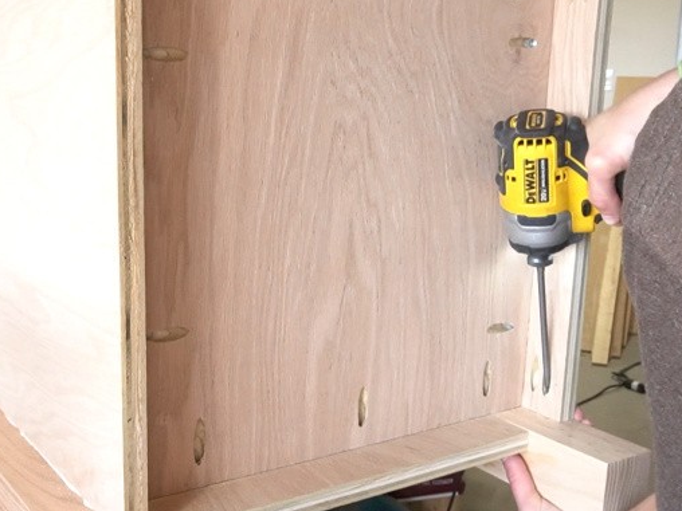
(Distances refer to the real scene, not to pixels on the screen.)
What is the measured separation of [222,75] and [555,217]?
1.29 feet

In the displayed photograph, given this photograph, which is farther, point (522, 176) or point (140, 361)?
point (522, 176)

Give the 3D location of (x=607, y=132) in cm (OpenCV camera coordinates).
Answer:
(25, -12, 76)

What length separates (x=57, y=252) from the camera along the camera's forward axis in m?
0.71

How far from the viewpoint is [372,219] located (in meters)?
0.80

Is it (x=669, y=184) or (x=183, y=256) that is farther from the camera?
(x=183, y=256)

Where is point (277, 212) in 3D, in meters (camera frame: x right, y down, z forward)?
(-0.06, -0.04, 0.74)

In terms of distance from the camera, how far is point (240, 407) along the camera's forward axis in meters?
0.75

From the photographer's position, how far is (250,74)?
69 cm

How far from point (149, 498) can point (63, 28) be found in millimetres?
420

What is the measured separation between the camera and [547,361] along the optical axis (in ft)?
3.15

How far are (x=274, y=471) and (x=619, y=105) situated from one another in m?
0.49

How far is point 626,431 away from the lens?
2.57 meters

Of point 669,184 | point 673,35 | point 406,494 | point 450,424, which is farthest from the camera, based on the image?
point 673,35

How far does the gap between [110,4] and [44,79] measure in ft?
0.51

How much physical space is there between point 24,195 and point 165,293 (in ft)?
0.68

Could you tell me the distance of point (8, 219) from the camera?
32.3 inches

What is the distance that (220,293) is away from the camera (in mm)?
715

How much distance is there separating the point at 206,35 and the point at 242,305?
0.24 meters

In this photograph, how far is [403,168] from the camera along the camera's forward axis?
817 mm

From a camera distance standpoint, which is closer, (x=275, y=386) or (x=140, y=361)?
(x=140, y=361)

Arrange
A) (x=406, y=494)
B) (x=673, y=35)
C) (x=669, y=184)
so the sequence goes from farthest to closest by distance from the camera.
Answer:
(x=673, y=35), (x=406, y=494), (x=669, y=184)

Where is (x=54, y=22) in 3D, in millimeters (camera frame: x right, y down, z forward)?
(-247, -201, 670)
